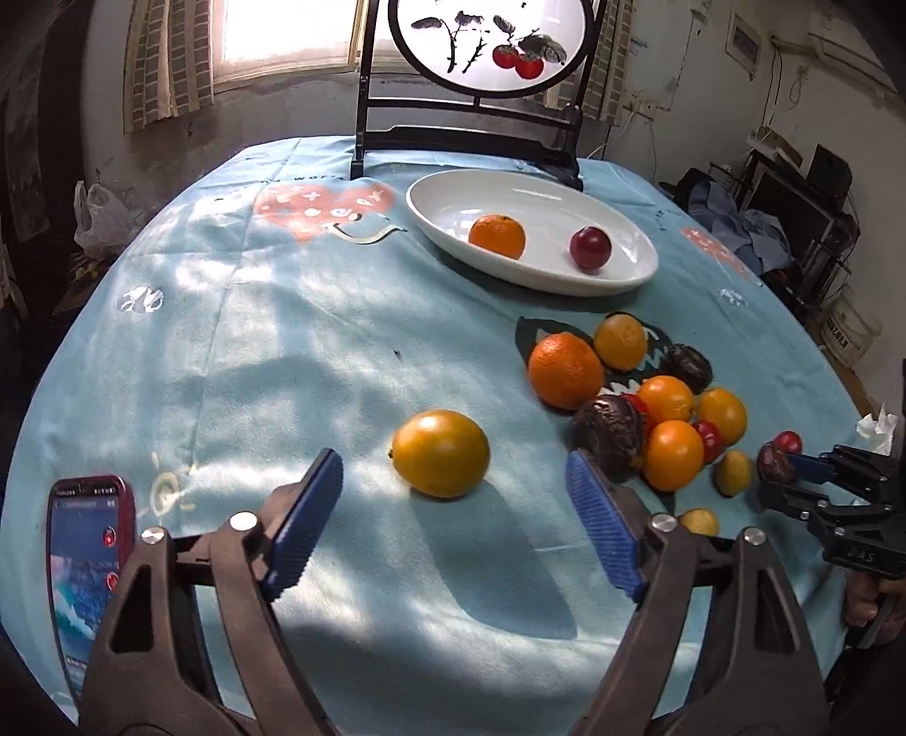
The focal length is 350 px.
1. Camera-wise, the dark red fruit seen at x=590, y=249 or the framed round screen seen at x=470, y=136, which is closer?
dark red fruit
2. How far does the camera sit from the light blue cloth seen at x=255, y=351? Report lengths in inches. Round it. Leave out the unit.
7
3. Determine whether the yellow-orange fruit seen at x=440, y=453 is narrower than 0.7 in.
no
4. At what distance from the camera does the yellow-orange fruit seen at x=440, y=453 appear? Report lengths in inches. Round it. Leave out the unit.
5
